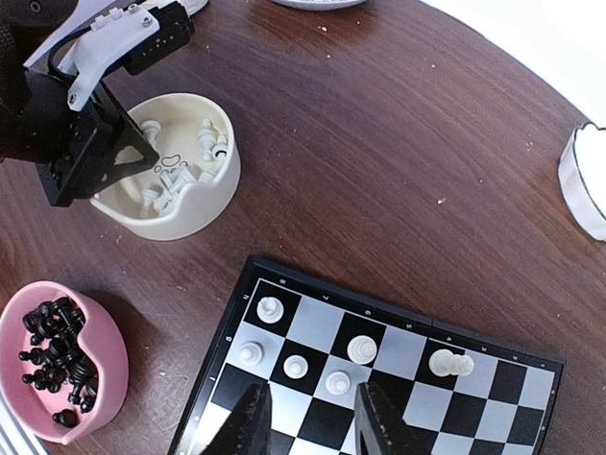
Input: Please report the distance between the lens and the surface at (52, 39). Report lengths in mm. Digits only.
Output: 360
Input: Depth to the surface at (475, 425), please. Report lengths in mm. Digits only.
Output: 186
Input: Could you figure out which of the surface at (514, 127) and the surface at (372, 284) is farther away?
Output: surface at (514, 127)
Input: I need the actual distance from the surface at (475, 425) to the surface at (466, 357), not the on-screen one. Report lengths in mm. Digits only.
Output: 56
